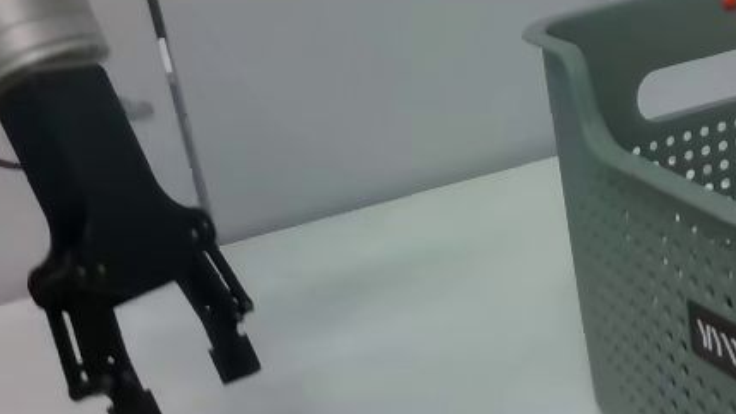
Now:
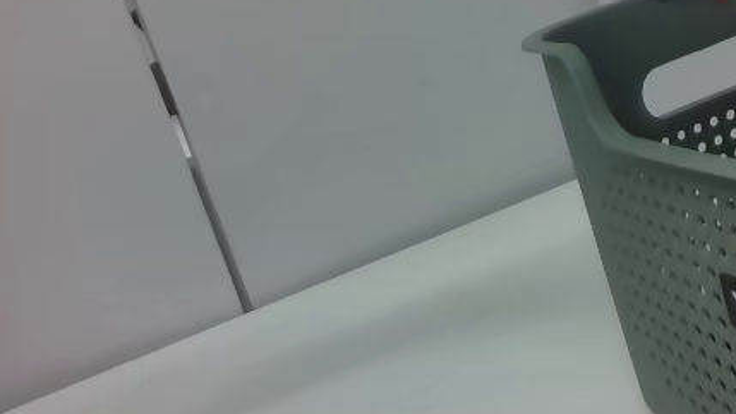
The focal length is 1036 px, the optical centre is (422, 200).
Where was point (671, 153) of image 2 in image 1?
[656, 174]
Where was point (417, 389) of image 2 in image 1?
[374, 354]
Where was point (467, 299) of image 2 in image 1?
[435, 268]
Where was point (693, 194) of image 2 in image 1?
[673, 219]
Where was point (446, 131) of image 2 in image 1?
[436, 92]
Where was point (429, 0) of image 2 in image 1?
out of view
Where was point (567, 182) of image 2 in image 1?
[549, 159]
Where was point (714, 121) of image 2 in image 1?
[705, 131]
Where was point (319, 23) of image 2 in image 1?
out of view
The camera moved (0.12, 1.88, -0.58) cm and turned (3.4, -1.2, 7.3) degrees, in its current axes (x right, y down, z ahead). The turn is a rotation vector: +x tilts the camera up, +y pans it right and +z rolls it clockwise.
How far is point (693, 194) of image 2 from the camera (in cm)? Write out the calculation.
Match in image 1: (673, 219)
Lens distortion: small
With the camera's turn undone = (673, 219) rotated by (-3.4, 1.2, -7.3) degrees = (701, 247)
Parallax in y = 247 - 194 = 53 px
Pixels from centre = 247 - 200 = 47 px
Depth = (focal length * move down - pixels from centre * move ahead) / parallax = (1036 * 1.88 - 47 * (-0.58)) / 53 = (1947.68 - (-27.26)) / 53 = 1974.94 / 53 = 37.3 cm
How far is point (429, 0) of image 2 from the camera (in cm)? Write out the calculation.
Match in image 1: out of view, so can't triangulate
Depth by eye ≈ 85.9 cm
